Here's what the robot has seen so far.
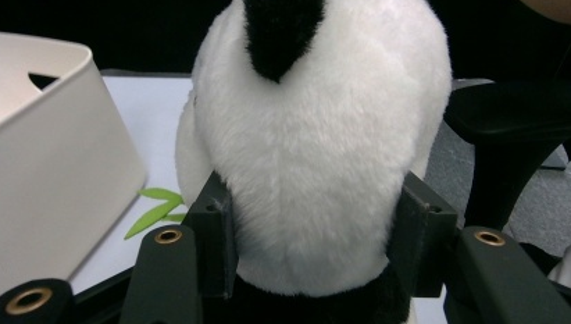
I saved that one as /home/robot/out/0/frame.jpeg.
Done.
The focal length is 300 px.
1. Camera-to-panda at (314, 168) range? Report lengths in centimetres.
Somewhere near 7.5 cm.
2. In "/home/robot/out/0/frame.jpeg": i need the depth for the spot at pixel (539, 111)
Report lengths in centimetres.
34.3 cm from the camera.
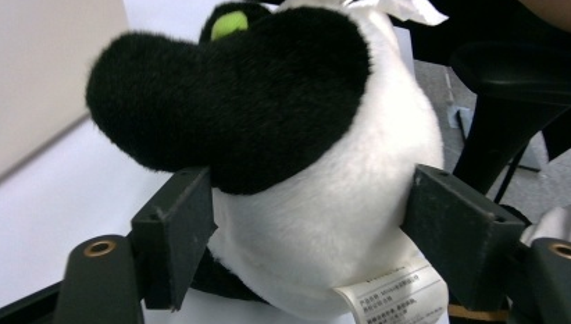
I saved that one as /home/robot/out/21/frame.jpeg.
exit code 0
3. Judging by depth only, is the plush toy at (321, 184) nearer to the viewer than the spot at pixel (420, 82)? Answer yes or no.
Yes.
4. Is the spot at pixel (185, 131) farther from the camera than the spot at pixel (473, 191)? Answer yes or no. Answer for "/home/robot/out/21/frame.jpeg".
Yes.
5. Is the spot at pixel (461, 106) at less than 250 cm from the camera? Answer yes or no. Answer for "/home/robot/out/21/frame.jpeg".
Yes.
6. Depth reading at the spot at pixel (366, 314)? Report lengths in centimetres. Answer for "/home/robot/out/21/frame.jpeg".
Estimated at 9.7 cm.
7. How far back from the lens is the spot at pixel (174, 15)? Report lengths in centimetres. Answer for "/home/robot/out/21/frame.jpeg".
About 39.5 cm.
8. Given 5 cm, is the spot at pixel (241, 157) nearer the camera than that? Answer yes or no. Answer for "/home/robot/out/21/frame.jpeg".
No.
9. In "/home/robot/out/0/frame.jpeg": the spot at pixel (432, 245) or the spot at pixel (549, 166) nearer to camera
Looks like the spot at pixel (432, 245).
